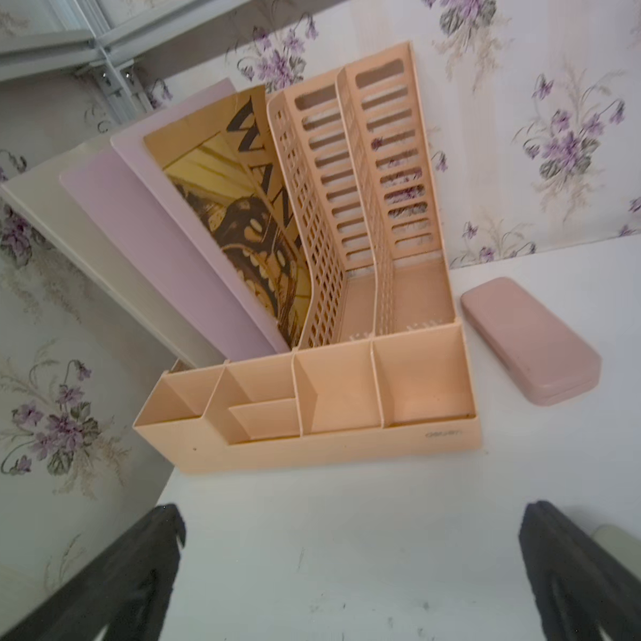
How much left-right adjustment before the fingers are lined up with the pink case at (553, 364)?
1. 185 mm to the left
2. 185 mm to the right
=> 2
From the tips of the fingers, how far forward along the approach axis is the peach file organiser at (404, 368)?
1. 89 mm
2. 139 mm
3. 218 mm
4. 342 mm
=> 3
How far forward of the tool tip is the pink case at (553, 364), along the tool axis?
1. 215 mm
2. 395 mm
=> 1
